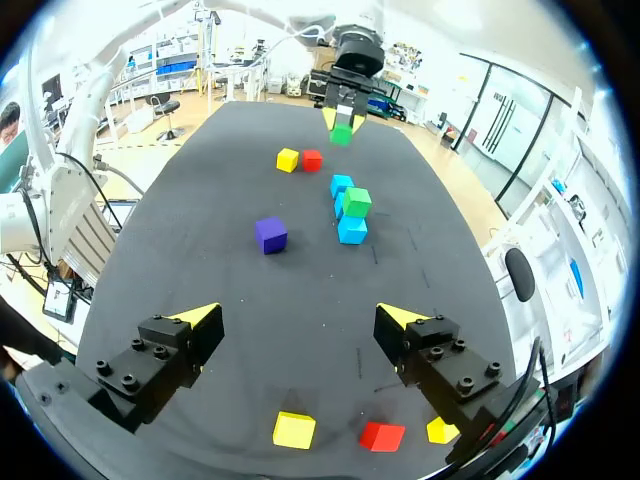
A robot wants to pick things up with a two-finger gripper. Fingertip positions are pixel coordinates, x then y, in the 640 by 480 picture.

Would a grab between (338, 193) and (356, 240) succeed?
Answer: Yes

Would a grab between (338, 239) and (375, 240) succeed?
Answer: No

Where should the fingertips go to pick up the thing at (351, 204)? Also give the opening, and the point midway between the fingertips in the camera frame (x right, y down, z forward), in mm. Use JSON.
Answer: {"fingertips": [[335, 214], [370, 218]], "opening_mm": 52, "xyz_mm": [66, -22, 288]}

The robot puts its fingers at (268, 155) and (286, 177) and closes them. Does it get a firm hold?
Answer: No

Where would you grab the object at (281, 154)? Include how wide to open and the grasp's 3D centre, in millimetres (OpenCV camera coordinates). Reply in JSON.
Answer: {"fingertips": [[273, 161], [300, 169]], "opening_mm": 54, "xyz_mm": [-36, -126, 380]}

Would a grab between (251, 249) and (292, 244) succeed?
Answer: Yes

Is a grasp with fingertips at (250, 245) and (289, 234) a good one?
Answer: Yes

